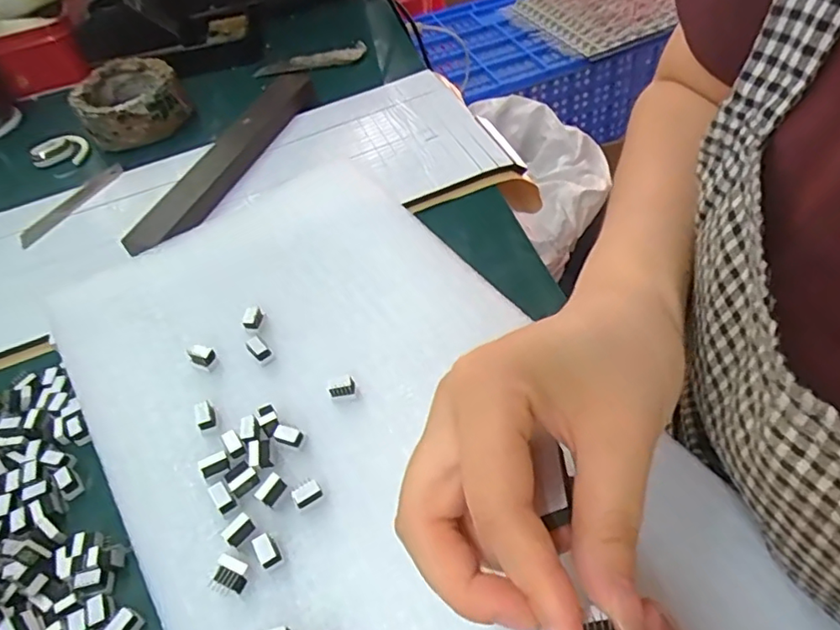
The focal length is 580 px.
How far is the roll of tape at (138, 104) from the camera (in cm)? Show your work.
Endpoints: (83, 127), (177, 78)
Physical size ≈ 9.1 cm
Size in pixels = √((177 − 83)² + (127 − 78)²) = 106 px
Distance = focal length × physical size / size in pixels = 580 × 9.1 / 106 = 49.8 cm
